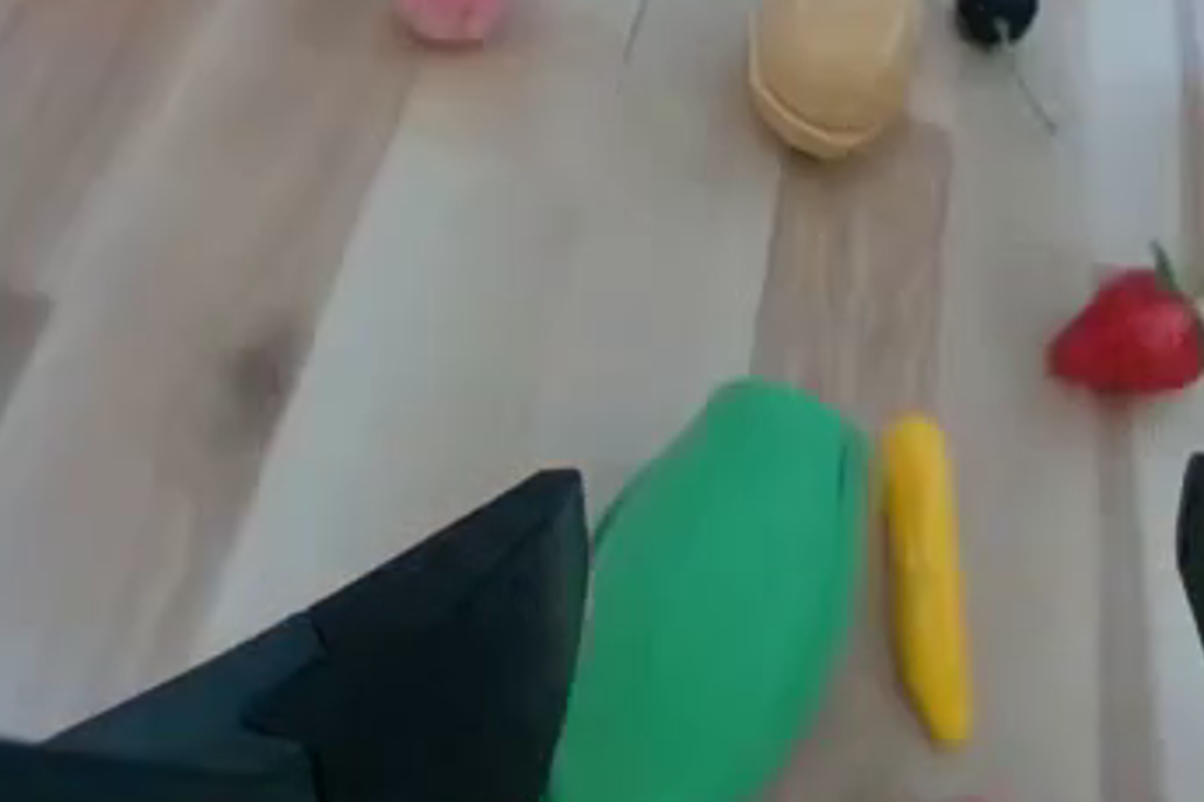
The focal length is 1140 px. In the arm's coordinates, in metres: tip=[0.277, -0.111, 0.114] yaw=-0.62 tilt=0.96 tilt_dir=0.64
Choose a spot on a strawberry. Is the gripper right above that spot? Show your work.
Strawberry: pixel (1132, 344)
Where the gripper would land: (625, 702)
Error right in the picture ≈ 0.120 m
Error up in the picture ≈ 0.094 m
Picture right, in the arm's axes = (cos(yaw), sin(yaw)) = (cos(-0.62), sin(-0.62)) = (0.814, -0.581)
Picture up, in the arm's axes = (-sin(yaw), cos(yaw)) = (0.581, 0.814)
Move = error right × picture right + error up × picture up = 0.120 × (0.814, -0.581) + 0.094 × (0.581, 0.814) = (0.152, 0.007) m
New position = tip + move = (0.277, -0.111) + (0.152, 0.007) = (0.429, -0.104) m
Length of the move = √(0.152² + 0.007²) = 0.152 m
Lined up (within 0.02 m)? 0.152 ≥ 0.02, so no
